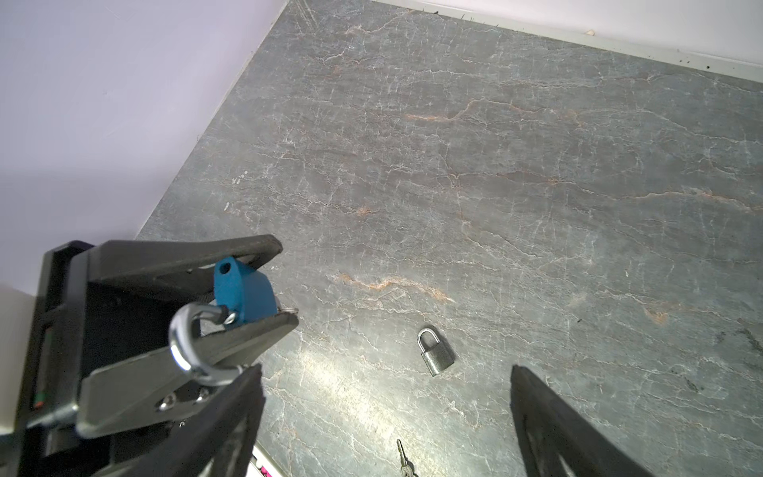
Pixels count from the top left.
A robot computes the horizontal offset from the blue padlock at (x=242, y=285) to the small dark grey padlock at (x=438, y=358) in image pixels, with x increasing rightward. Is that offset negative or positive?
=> positive
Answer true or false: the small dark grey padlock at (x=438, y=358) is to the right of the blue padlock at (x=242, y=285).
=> true
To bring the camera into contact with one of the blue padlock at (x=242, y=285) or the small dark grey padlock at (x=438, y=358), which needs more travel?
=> the small dark grey padlock
